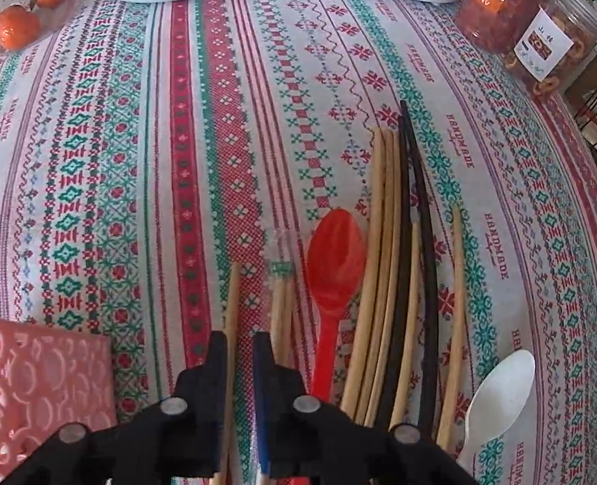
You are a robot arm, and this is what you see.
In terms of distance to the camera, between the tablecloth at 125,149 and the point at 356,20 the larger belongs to the point at 356,20.
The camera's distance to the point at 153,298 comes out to 14 centimeters.
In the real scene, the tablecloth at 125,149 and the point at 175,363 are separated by 12 centimeters, point to point.
